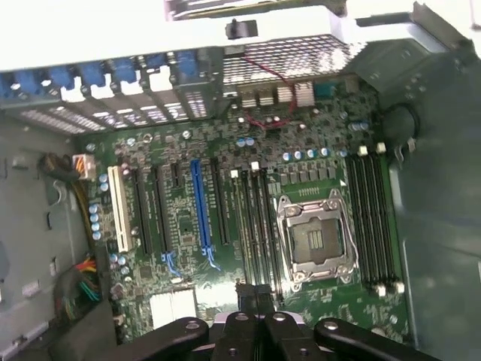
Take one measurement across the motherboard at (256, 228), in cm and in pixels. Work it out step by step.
Real span ≈ 30.9 cm
Edges: (109, 251), (391, 207)
Span in the image = √((391 − 109)² + (251 − 207)²) = 285 px
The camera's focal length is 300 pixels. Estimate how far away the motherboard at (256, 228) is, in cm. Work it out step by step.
Distance from the camera = focal length × real span ÷ span in the image = 300 × 30.9 ÷ 285 = 32.5 cm
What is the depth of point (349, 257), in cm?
32.1
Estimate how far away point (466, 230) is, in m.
0.233
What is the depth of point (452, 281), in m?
0.255
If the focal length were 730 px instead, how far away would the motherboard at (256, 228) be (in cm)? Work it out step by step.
Distance from the camera = focal length × real span ÷ span in the image = 730 × 30.9 ÷ 285 = 79.1 cm
